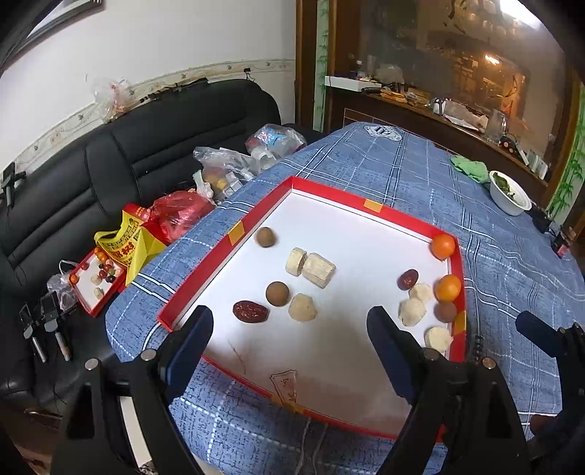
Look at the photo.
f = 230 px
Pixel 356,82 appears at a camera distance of 796 millimetres.
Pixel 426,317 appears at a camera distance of 193 millimetres.
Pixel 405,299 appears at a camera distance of 208 millimetres.
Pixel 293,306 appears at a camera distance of 185 millimetres.
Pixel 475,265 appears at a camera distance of 244 millimetres.
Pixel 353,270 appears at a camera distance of 231 millimetres.
